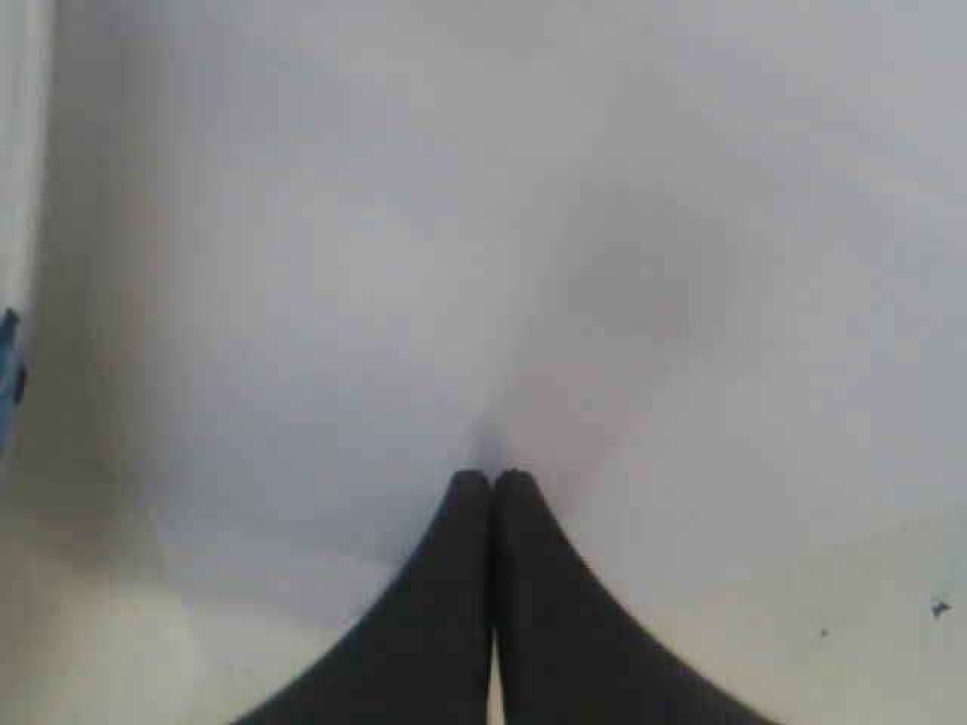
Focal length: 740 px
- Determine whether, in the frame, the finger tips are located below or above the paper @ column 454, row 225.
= below
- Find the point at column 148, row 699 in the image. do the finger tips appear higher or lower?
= higher
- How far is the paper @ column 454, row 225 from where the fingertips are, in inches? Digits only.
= 1.9
